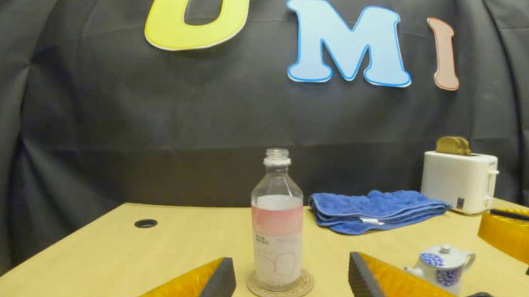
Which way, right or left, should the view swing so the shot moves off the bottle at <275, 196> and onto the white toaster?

right

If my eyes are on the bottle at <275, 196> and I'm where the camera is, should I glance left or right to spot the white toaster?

right

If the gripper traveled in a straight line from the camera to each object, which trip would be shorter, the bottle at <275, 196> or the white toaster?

the bottle

